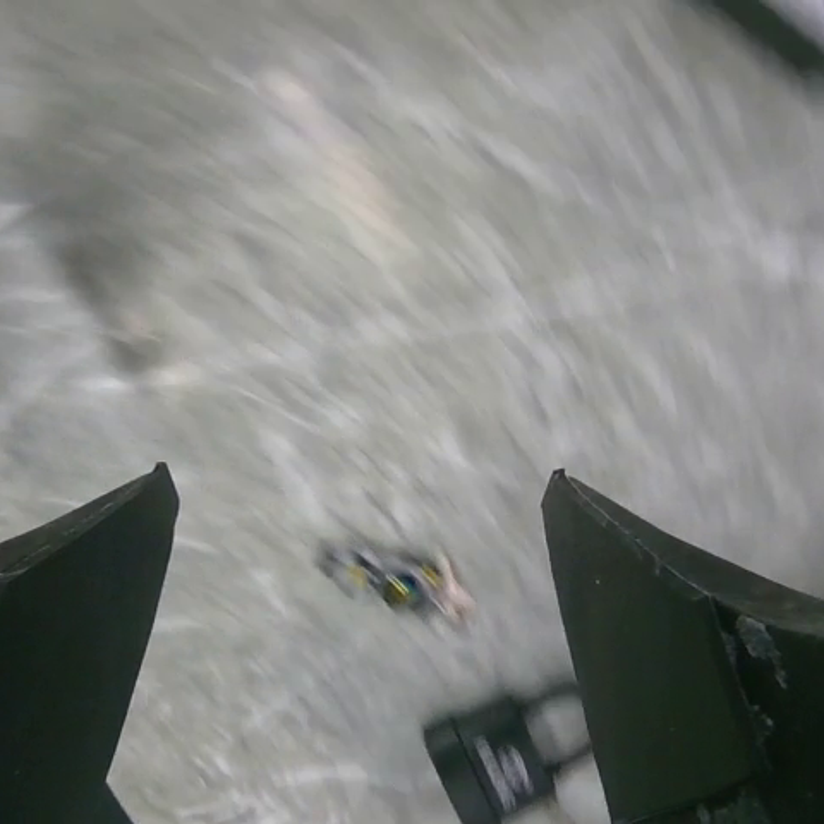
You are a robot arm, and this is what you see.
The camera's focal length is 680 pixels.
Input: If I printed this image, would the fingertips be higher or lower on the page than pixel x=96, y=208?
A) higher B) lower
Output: B
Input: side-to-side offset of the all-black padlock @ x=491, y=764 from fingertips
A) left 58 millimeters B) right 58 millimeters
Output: B
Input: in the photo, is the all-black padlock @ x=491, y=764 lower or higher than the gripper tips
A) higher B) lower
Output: B
